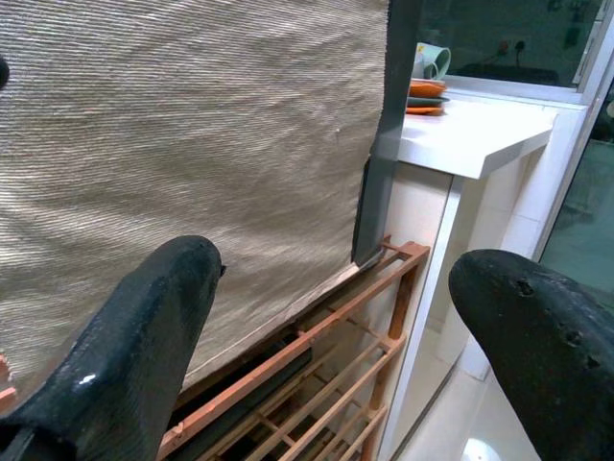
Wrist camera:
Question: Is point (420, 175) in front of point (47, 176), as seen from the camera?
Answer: no

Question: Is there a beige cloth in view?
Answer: yes

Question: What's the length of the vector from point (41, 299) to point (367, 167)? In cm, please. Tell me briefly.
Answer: 30.4 cm

